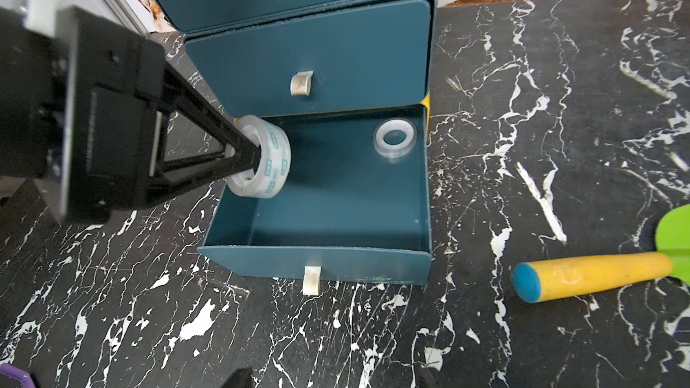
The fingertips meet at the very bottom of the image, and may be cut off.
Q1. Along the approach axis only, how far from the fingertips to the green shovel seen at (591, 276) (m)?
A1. 0.088

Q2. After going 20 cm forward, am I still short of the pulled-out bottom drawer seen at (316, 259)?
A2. No

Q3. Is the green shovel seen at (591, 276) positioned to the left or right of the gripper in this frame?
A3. right

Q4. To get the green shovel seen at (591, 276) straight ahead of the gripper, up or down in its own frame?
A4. down

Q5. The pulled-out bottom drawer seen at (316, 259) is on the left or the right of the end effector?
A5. left

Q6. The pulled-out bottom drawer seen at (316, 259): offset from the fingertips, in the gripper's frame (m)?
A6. 0.017 left, 0.030 down, 0.118 forward

